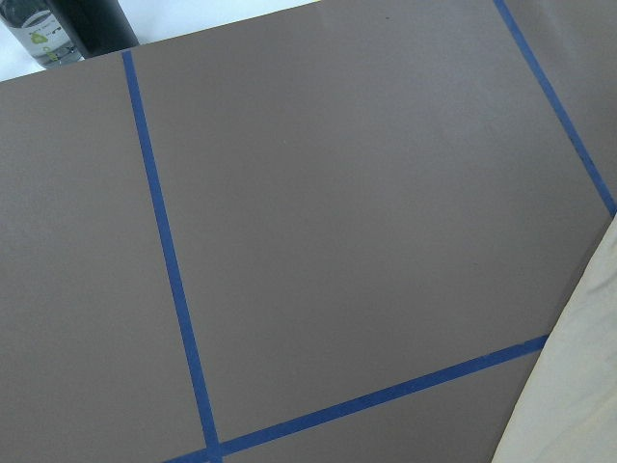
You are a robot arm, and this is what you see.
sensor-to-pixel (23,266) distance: 400 millimetres
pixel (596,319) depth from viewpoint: 382 millimetres
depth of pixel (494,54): 466 millimetres
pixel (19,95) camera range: 453 millimetres
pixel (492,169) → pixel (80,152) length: 396 millimetres
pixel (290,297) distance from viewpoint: 391 millimetres
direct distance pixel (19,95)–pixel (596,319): 584 millimetres
